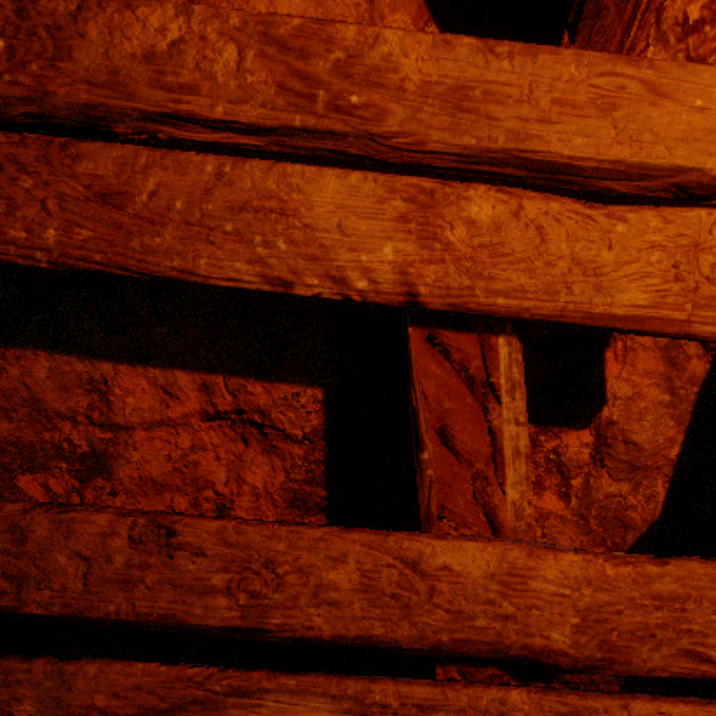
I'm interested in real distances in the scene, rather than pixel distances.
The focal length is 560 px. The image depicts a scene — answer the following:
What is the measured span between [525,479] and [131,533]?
31.9 inches

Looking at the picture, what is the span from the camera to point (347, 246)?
112 centimetres

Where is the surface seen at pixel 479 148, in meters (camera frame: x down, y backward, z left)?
(-0.40, -1.13, -0.24)

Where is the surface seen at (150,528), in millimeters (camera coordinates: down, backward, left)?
(340, -1087, 403)

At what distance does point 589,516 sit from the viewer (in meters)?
1.60

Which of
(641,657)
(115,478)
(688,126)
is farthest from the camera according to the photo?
(115,478)

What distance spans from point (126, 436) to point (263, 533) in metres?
0.62

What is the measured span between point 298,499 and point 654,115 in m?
1.21

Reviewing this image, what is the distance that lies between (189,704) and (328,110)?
3.94 feet

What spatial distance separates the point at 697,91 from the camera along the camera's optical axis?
1120mm

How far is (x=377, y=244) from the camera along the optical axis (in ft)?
3.66

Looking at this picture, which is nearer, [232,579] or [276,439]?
[232,579]

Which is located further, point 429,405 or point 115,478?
point 115,478

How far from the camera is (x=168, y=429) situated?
1.51m

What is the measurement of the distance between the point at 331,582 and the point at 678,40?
1.55 meters

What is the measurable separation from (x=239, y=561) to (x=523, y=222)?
868 millimetres

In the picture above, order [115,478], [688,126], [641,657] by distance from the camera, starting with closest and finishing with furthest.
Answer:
[641,657], [688,126], [115,478]

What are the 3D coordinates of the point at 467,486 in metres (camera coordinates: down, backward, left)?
(0.28, -1.16, -0.24)

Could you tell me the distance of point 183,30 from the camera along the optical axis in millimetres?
1156

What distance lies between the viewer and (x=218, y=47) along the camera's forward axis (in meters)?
1.15

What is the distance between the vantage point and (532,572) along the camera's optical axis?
1.06 metres

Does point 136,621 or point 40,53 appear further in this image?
point 40,53

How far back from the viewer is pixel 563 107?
1125 millimetres
